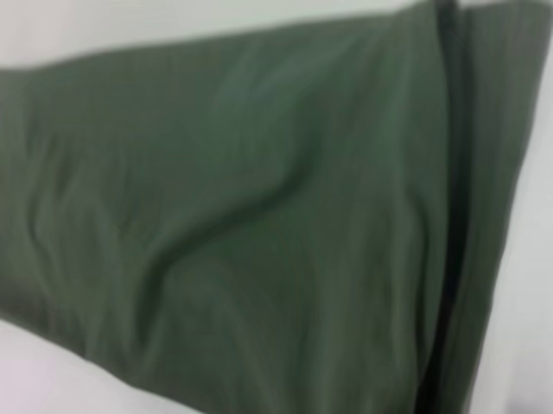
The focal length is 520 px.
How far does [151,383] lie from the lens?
0.362 meters

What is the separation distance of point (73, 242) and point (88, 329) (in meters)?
0.073

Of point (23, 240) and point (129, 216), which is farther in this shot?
point (23, 240)

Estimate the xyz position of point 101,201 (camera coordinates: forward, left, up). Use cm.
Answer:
(41.5, 14.2, 0.5)

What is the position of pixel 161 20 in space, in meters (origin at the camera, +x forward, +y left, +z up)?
(0.418, 0.096, 0.149)

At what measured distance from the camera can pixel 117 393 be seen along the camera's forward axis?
15.12 inches

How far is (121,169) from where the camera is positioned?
41.3 cm

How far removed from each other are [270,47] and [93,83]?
0.646ft

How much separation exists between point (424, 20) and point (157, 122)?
21.0 centimetres

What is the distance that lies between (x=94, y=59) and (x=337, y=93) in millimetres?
266

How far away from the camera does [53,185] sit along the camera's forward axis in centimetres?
46.5

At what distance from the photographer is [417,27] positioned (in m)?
0.279

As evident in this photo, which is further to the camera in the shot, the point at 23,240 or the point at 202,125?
the point at 23,240

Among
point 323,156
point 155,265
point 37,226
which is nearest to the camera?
point 323,156

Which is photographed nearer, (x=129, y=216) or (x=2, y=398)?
(x=129, y=216)

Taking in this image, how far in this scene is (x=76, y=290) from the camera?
42.1cm

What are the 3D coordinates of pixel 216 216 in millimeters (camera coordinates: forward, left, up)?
(334, 42, -5)

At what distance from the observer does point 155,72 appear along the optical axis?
0.409 m

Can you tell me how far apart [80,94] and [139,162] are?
11.9 centimetres

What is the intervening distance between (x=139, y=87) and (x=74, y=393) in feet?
0.808

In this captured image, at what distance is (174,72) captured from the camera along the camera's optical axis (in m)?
0.395

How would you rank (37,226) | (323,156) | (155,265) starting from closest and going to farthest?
(323,156)
(155,265)
(37,226)

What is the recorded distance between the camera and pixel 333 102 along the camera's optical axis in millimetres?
302
